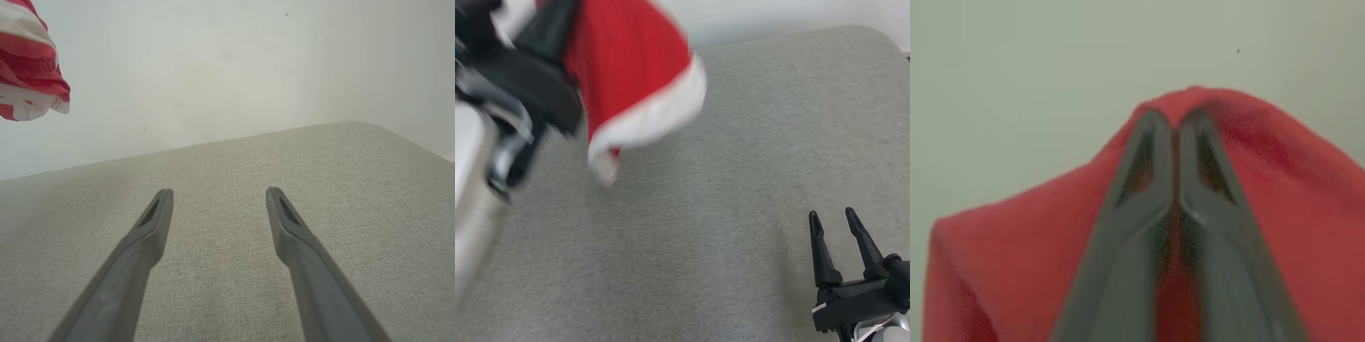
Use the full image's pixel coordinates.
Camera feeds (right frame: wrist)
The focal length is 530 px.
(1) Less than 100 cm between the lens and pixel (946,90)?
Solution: Yes
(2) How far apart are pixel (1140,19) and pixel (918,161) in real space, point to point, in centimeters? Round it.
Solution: 25 cm
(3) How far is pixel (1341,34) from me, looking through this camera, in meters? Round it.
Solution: 0.74 m
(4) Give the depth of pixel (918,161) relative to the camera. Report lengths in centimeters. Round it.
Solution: 43 cm
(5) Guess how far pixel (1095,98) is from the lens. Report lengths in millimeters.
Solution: 520 mm
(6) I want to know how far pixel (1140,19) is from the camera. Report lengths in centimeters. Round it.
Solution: 53 cm
